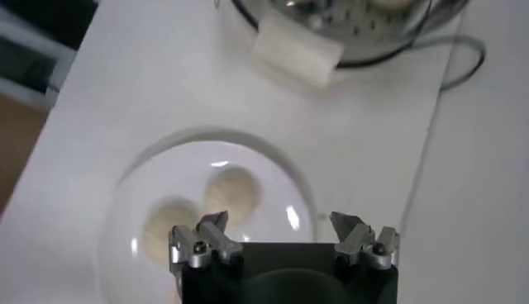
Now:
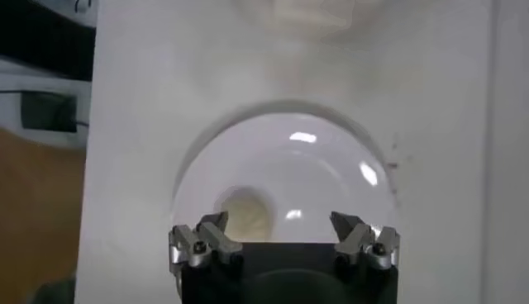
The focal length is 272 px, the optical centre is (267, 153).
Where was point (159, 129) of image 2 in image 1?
[121, 125]
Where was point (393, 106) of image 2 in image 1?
[333, 166]
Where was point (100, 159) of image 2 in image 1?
[55, 135]
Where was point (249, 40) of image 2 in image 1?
[227, 73]
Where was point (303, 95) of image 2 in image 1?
[260, 134]
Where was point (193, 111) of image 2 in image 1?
[158, 118]
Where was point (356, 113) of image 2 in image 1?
[301, 163]
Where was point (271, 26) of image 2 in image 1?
[250, 67]
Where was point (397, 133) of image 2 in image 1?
[330, 190]
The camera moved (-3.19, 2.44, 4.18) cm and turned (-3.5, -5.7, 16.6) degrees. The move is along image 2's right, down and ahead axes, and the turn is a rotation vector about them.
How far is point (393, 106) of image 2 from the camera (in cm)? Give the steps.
In image 1: (333, 166)
Lens distortion: small
With the camera's turn undone = (333, 166) rotated by (3.5, 5.7, -16.6) degrees = (361, 126)
Parallax in x = 361 - 393 = -32 px
Pixels from centre = 361 - 267 = 94 px
Depth = (focal length * move right - pixels from centre * move ahead) / parallax = (272 * (-3.19) - 94 * 4.18) / (-32) = (-867.68 - 392.92) / (-32) = -1260.6 / (-32) = 39.4 cm
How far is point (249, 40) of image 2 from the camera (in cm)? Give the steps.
In image 1: (227, 73)
Lens distortion: small
With the camera's turn undone = (227, 73) rotated by (3.5, 5.7, -16.6) degrees = (230, 67)
Parallax in y = 67 - 40 = 27 px
Pixels from centre = 67 - 153 = -86 px
Depth = (focal length * move down - pixels from centre * move ahead) / parallax = (272 * 2.44 - (-86) * 4.18) / 27 = (663.68 - (-359.48)) / 27 = 1023.16 / 27 = 37.9 cm
